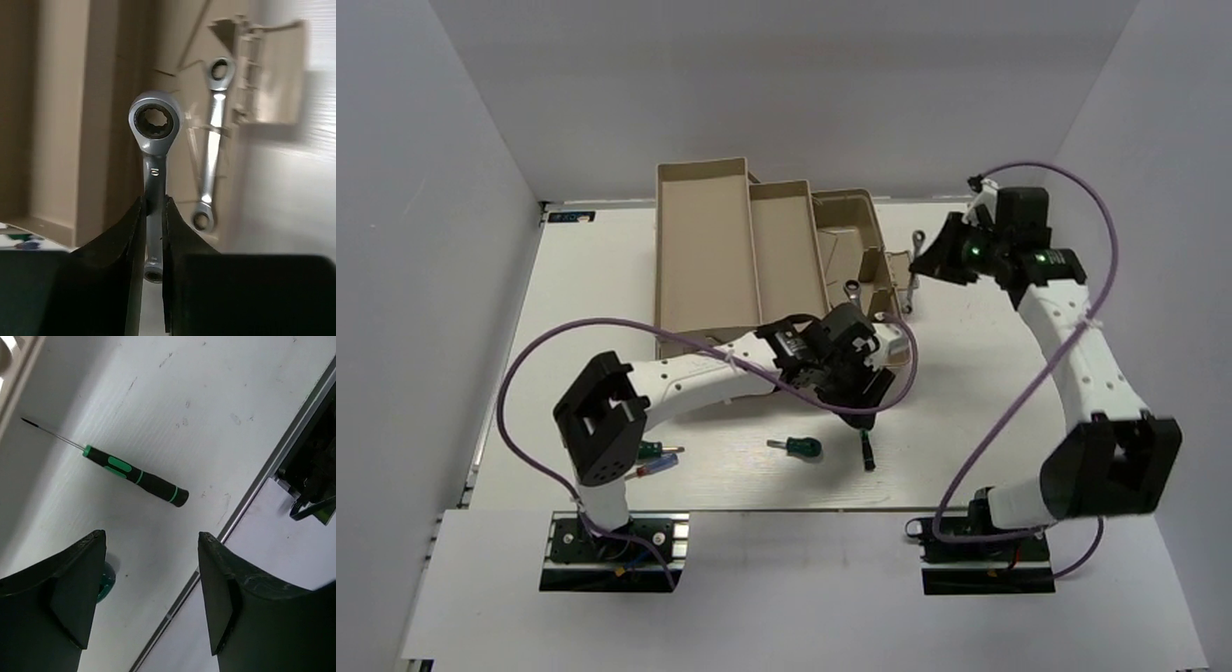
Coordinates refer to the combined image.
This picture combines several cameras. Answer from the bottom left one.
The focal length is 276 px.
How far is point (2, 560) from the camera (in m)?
0.226
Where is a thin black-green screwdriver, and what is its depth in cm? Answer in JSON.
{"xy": [131, 476], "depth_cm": 23.2}
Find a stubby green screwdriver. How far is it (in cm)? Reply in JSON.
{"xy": [107, 584], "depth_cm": 23.4}
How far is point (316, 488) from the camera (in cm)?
30.4
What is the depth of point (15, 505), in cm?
21.8
